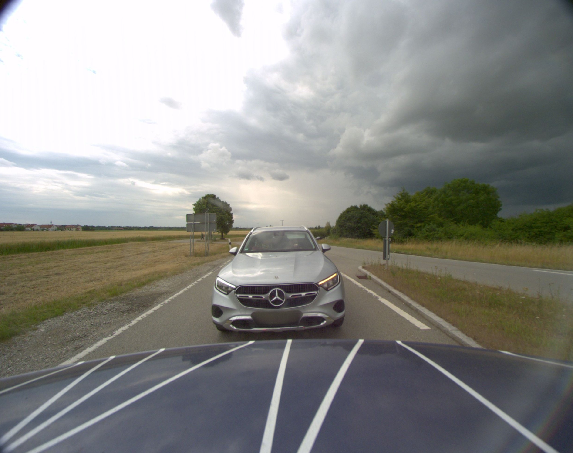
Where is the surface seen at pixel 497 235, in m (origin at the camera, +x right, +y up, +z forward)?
(19.26, -0.85, 19.01)

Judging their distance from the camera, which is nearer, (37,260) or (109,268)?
(109,268)

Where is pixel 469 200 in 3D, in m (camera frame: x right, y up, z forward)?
(20.62, 2.93, 23.68)

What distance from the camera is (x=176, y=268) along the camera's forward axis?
1022 cm

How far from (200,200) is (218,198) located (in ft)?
10.1

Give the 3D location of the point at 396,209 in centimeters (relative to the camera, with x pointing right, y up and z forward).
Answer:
(1262, 186, 2412)

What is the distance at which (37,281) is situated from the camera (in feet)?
26.1

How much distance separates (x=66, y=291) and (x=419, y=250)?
19697mm

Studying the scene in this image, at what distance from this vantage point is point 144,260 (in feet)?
45.0

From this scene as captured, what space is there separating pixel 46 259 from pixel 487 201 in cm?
3904

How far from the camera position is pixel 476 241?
59.8ft

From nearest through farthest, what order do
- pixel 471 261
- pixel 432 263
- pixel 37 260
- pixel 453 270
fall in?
pixel 453 270, pixel 432 263, pixel 471 261, pixel 37 260

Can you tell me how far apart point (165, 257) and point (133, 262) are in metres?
2.10

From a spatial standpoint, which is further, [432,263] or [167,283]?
[432,263]

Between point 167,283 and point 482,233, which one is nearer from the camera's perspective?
point 167,283

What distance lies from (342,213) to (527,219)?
36.5m

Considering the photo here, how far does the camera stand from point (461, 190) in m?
24.9

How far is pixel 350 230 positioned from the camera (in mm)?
40875

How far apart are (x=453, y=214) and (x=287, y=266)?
98.1 ft

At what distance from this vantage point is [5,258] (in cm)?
1389

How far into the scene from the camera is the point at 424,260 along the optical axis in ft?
38.4

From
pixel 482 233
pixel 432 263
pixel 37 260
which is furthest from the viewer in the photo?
pixel 482 233

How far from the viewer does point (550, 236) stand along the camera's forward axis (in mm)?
15930
